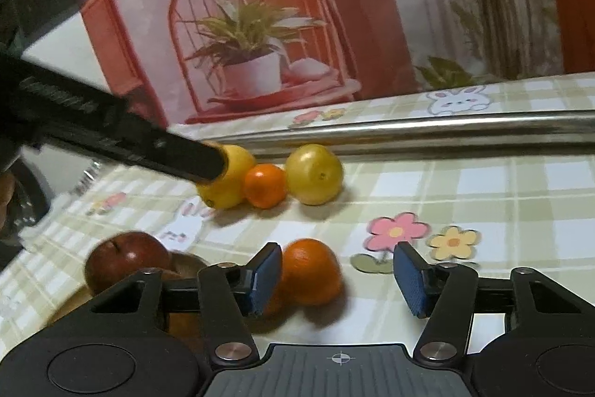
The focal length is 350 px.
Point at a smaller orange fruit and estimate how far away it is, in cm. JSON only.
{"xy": [263, 180], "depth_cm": 28.6}
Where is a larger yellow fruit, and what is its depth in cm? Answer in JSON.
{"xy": [221, 194], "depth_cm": 29.3}
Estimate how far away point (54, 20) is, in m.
1.061
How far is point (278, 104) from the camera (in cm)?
75.6
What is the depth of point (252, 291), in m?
0.094
